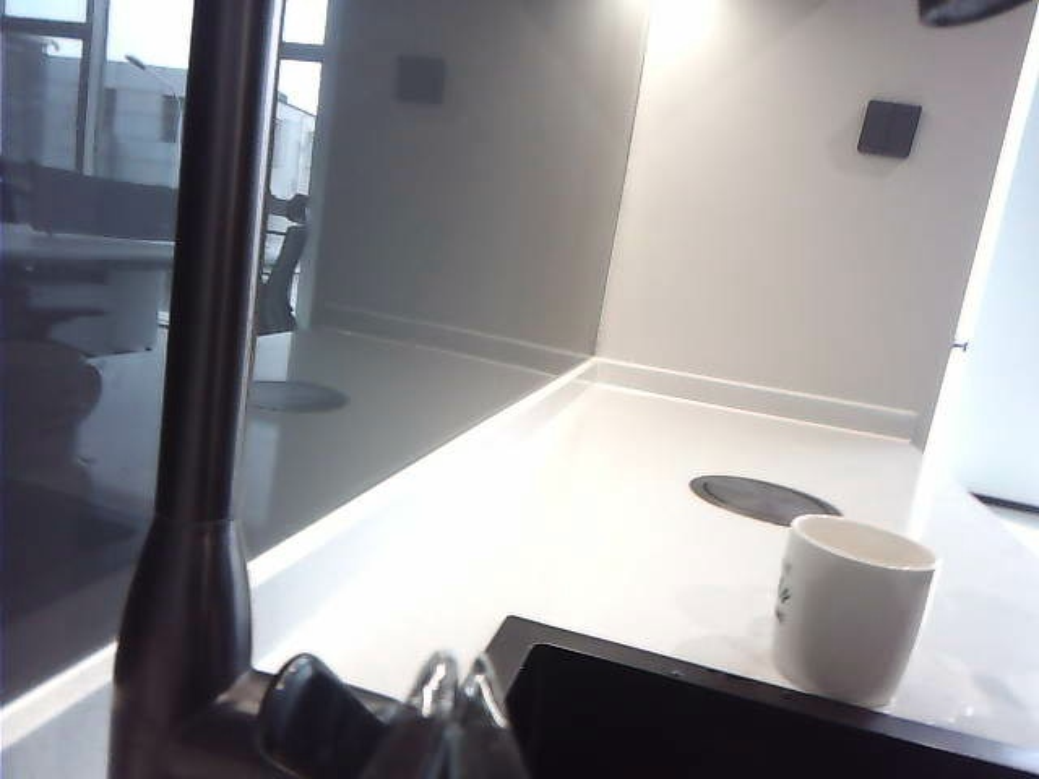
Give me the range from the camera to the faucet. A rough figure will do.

8in

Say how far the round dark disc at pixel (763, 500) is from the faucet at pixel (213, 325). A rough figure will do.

29in

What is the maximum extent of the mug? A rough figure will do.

5in

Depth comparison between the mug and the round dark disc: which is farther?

the round dark disc

